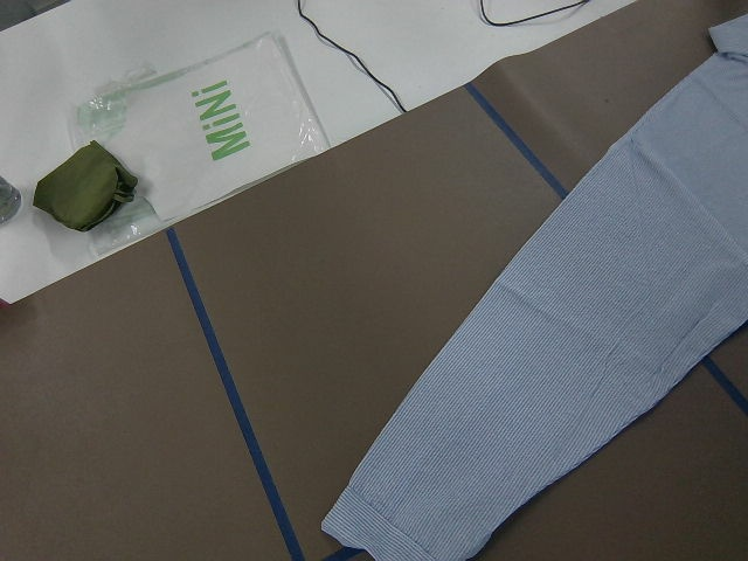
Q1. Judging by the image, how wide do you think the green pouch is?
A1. The real-world width of the green pouch is close to 113 mm.

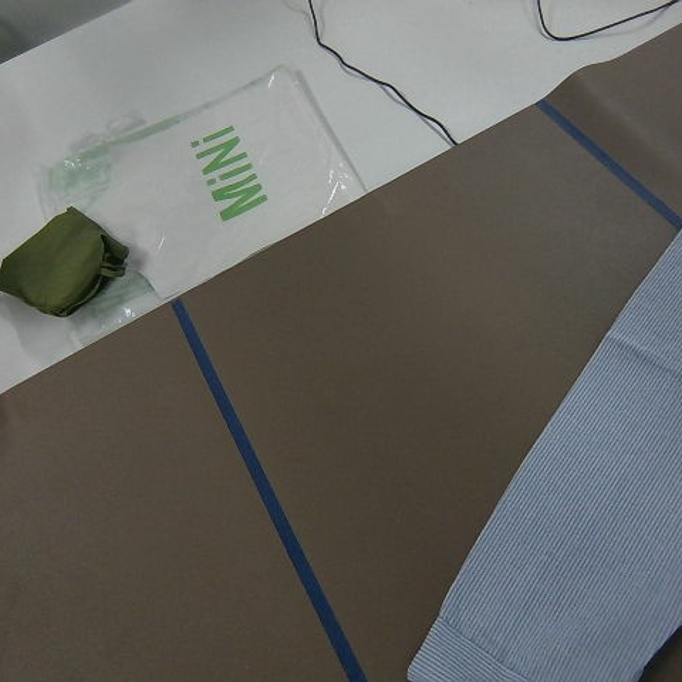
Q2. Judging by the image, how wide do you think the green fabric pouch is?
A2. The real-world width of the green fabric pouch is close to 112 mm.

